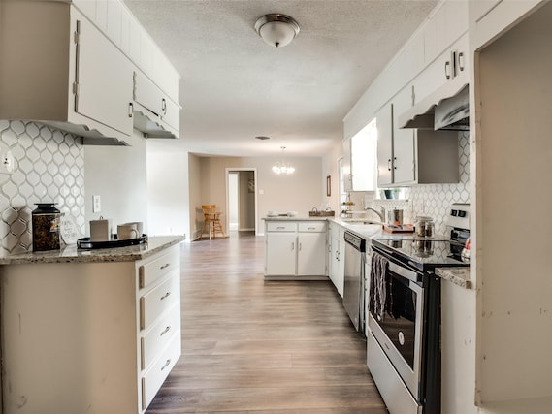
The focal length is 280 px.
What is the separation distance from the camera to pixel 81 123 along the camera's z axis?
4.13ft

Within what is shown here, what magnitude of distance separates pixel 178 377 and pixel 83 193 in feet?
4.49

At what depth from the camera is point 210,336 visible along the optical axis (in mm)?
2352

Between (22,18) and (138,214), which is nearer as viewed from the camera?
(22,18)

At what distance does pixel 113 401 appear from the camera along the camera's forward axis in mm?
1351

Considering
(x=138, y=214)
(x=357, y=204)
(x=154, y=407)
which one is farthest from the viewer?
(x=357, y=204)

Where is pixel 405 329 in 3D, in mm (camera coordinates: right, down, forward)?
(627, 597, 1405)

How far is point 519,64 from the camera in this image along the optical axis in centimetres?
102

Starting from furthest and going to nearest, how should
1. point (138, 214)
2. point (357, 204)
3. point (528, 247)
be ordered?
point (357, 204), point (138, 214), point (528, 247)

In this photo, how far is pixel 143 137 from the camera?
8.10ft

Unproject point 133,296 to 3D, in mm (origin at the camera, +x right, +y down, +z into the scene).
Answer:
(-705, 440, 1357)

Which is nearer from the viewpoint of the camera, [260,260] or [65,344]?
[65,344]

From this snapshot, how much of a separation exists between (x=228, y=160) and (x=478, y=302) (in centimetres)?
819

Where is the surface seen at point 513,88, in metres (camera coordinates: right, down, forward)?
(0.83, -0.41, 1.02)

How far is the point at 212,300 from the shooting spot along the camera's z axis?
3.16 meters

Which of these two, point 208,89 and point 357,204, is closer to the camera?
point 208,89

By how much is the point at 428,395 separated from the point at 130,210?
2314 millimetres

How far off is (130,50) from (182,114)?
2387 mm

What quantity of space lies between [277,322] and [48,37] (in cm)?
254

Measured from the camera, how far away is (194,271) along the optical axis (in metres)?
4.34

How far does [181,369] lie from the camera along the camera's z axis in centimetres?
190

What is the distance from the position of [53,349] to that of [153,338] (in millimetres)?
453

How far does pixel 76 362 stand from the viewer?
1.33 m
